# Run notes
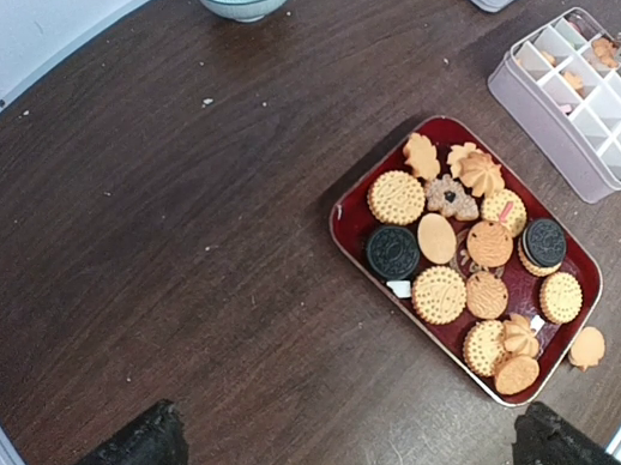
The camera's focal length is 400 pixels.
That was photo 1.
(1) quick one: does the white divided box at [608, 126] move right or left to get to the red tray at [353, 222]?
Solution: left
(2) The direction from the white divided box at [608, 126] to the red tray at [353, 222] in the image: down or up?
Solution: down
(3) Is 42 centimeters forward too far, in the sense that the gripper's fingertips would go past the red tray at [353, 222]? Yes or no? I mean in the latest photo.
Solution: yes
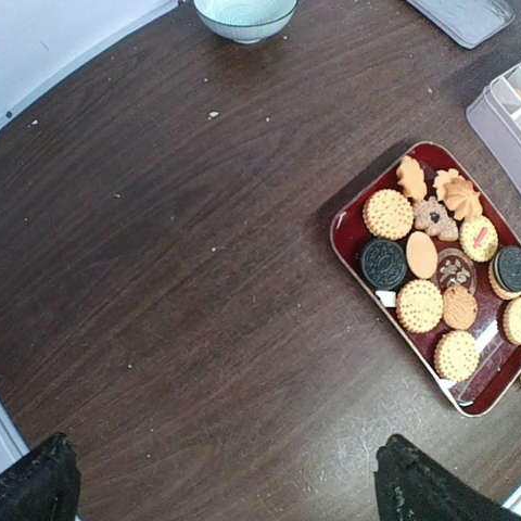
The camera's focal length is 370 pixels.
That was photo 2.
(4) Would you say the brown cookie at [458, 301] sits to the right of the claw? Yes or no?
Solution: yes
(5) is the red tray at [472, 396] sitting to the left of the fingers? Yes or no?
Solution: no
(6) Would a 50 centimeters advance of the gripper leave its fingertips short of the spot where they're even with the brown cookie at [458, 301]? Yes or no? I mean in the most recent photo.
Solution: no
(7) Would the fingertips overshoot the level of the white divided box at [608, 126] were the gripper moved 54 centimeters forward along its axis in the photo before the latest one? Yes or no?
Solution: yes
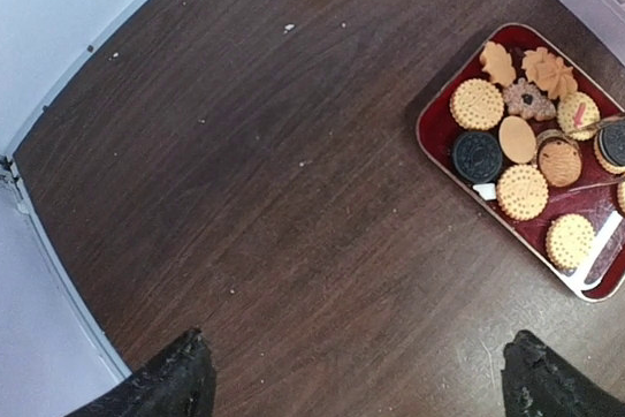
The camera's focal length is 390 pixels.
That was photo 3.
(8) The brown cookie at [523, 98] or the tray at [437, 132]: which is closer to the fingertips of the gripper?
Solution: tray
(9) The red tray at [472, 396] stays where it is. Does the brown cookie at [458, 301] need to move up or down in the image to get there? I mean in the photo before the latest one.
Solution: down
